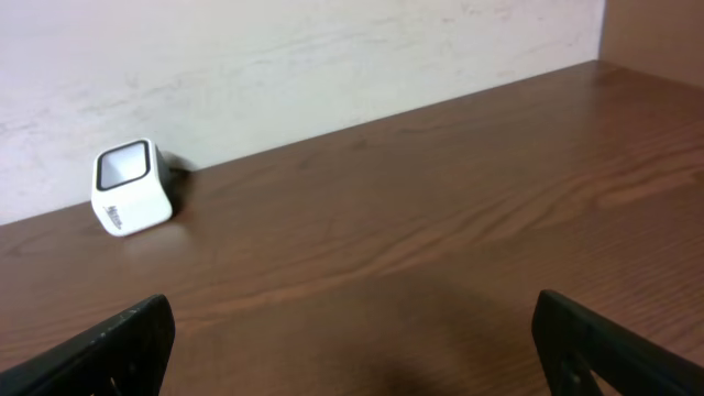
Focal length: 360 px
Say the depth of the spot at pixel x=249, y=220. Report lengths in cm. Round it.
Looks like 44 centimeters.
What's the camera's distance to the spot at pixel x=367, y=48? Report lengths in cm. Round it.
That's 55 centimeters.
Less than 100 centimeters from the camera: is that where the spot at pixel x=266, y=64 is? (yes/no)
Yes.
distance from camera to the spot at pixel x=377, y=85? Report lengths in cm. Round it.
Depth: 58 centimeters.
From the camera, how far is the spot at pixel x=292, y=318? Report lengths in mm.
The spot at pixel x=292, y=318 sits about 300 millimeters away.
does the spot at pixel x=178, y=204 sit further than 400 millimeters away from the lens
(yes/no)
Yes.
